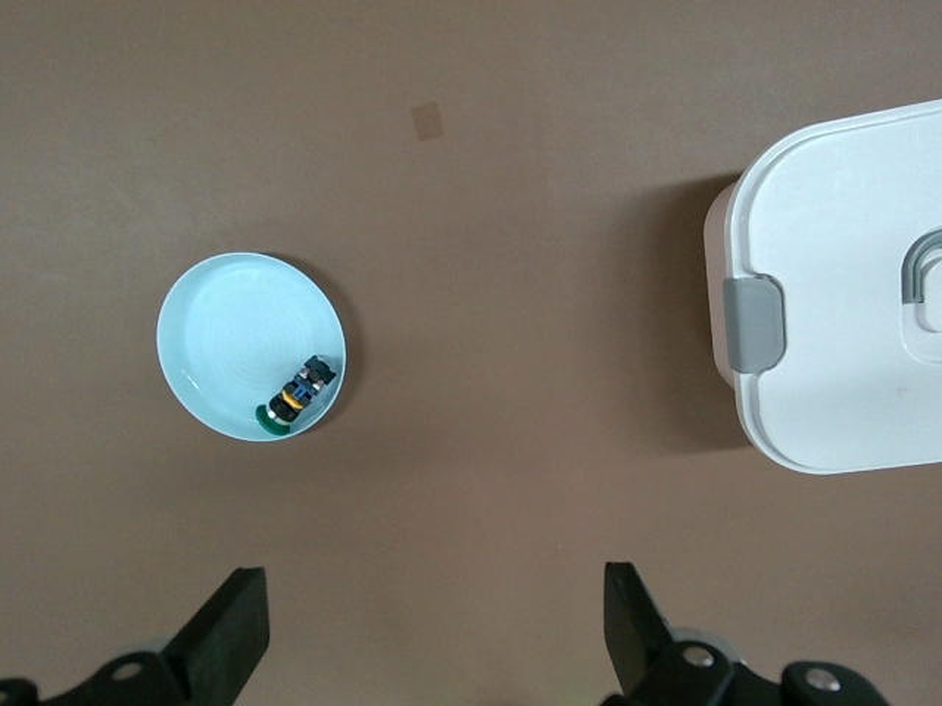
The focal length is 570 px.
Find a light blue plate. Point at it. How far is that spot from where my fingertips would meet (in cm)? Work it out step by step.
Where the fingertips would meet: at (439, 574), depth ≈ 16.4 cm
Light blue plate: at (243, 319), depth ≈ 55.8 cm
Forward = object depth − fingertip depth = 55.8 − 16.4 = 39.4 cm
Right of the fingertips ≈ -21.7 cm
Down from the fingertips ≈ -10.1 cm
Total distance = √(forward² + right² + down²) = √(39.4² + (-21.7)² + (-10.1)²) = 46.1 cm
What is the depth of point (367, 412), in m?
0.574
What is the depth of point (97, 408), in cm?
59.1
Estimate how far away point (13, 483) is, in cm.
61.8
